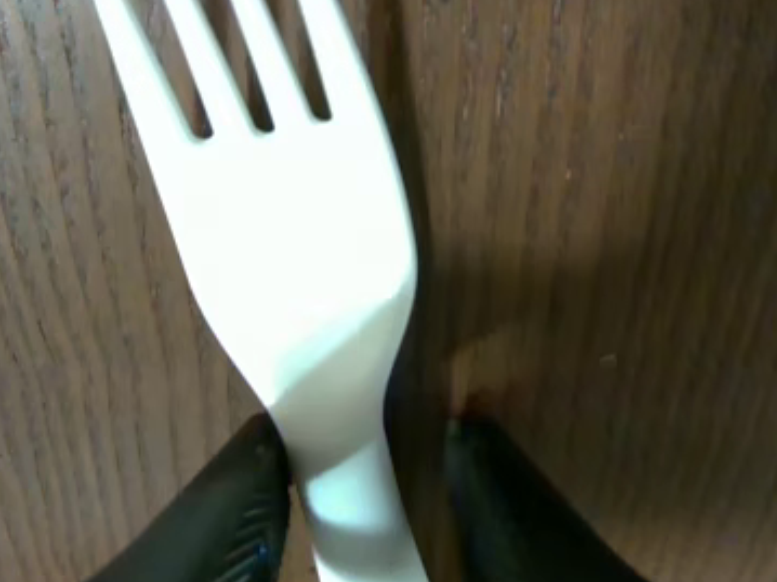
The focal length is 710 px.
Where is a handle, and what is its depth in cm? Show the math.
Location: (349, 494)
Edges: (312, 533), (401, 506)
Size in pixels = sqrt((401 - 312)^2 + (533 - 506)^2) = 93 px
Physical size: about 1.3 cm
Distance = focal length * physical size / size in pixels = 710 * 1.3 / 93 = 9.9 cm
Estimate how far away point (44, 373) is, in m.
0.093
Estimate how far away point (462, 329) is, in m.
0.088
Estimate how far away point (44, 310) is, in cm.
8.8
